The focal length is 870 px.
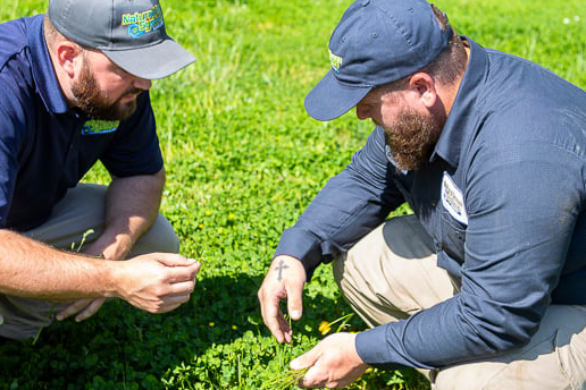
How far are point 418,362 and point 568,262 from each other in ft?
1.95

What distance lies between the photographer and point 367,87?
2.74 m

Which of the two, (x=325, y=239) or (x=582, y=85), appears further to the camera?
(x=582, y=85)

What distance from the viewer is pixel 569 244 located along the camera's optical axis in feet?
8.99

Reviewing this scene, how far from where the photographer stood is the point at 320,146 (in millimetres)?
5569

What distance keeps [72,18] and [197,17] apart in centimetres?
521

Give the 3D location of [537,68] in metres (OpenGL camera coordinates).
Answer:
(0.83, 0.43, -2.94)

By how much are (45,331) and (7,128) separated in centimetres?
111

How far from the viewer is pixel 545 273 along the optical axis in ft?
8.51

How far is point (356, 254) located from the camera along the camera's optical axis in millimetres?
3559

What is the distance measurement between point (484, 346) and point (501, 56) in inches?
37.7

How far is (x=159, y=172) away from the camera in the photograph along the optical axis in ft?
12.3

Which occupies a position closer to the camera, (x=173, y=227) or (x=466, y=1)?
(x=173, y=227)

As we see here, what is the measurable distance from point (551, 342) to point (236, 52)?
473 centimetres

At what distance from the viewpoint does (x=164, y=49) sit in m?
3.05

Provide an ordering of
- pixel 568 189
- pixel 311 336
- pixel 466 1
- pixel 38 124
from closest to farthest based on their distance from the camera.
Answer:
pixel 568 189
pixel 38 124
pixel 311 336
pixel 466 1

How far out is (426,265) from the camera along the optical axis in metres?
3.42

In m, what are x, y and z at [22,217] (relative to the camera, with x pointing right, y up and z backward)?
(-1.06, -0.09, -3.41)

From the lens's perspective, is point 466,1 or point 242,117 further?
point 466,1

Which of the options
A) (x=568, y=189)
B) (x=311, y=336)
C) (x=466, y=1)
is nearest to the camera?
(x=568, y=189)

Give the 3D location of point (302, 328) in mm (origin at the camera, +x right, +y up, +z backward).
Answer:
(41, -565, -3719)

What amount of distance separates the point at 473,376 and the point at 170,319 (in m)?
1.39

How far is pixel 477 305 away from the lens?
2667 mm
